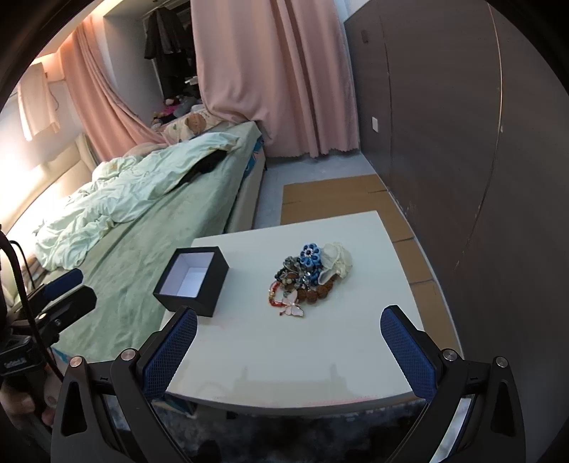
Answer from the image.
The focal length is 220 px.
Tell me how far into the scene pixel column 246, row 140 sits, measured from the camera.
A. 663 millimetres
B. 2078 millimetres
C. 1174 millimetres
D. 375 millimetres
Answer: C. 1174 millimetres
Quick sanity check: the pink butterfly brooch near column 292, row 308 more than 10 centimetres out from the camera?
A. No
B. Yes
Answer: B. Yes
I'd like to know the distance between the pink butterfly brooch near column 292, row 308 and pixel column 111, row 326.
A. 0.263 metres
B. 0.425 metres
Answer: B. 0.425 metres
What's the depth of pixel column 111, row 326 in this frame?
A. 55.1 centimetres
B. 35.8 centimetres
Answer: B. 35.8 centimetres
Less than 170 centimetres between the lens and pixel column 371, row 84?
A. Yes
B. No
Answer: A. Yes
